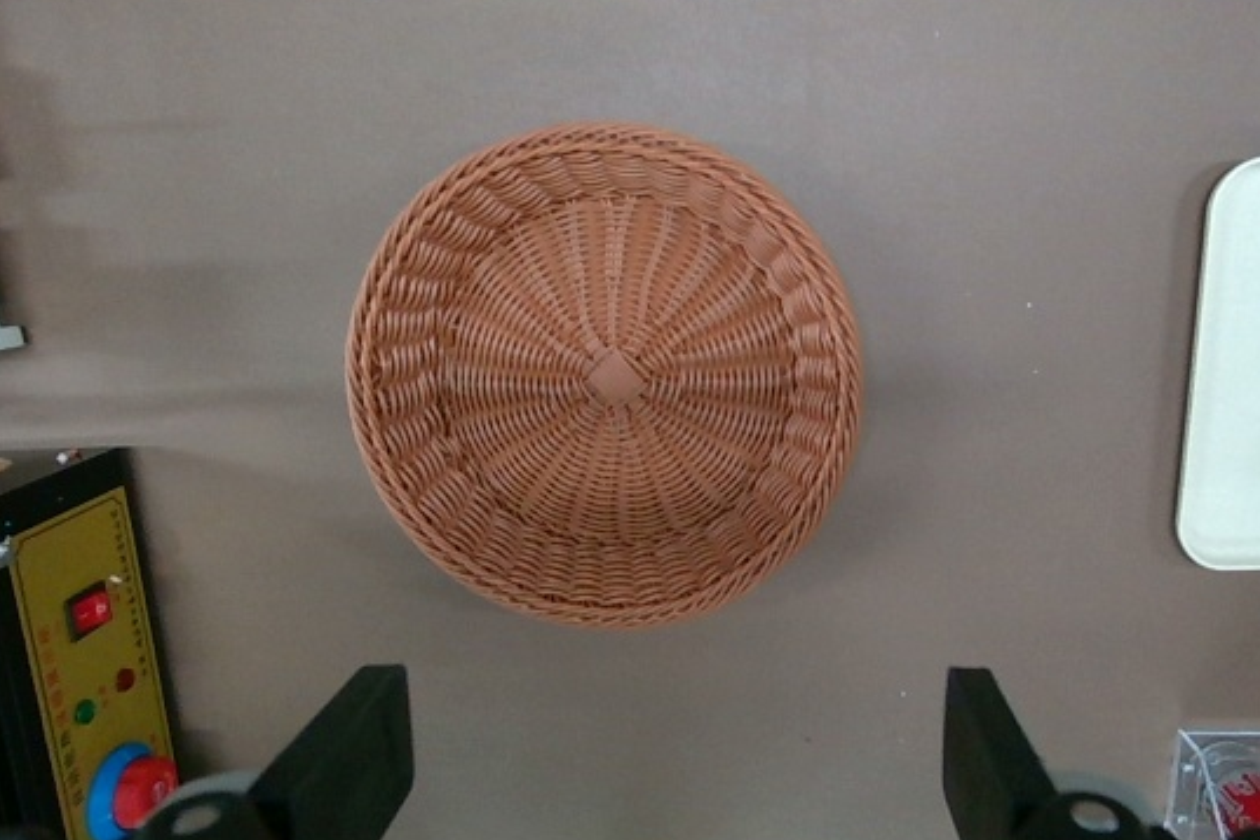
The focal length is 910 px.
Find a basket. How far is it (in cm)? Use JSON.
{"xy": [601, 355], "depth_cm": 55.8}
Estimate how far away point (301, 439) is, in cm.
57.8
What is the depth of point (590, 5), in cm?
52.8
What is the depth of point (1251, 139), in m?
0.55
